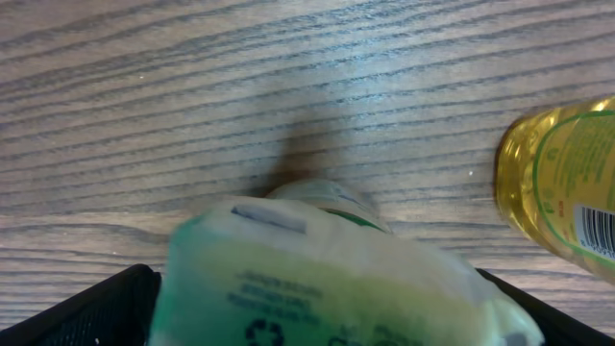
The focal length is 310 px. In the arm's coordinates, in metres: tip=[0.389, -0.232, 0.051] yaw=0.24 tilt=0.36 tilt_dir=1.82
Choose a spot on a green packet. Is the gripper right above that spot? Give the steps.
Green packet: at (286, 277)
Spot straight below the gripper: (307, 231)
Gap right in the image ≈ -0.003 m
Gap up in the image ≈ 0.019 m (measured in the arm's xy plane; from this camera angle, the point appears below the landing spot)
Image right, in the arm's axes = (cos(yaw), sin(yaw)) = (cos(0.24), sin(0.24)) = (0.971, 0.238)
Image up, in the arm's axes = (-sin(yaw), cos(yaw)) = (-0.238, 0.971)
Move = gap right * image right + gap up * image up = -0.003 * (0.971, 0.238) + 0.019 * (-0.238, 0.971) = (-0.007, 0.018) m
Goal = tip + move = (0.389, -0.232) + (-0.007, 0.018) = (0.382, -0.214) m
Distance to move = sqrt((-0.007)^2 + 0.018^2) = 0.019 m
Lined up (within 0.02 m)? 0.019 < 0.02, so yes
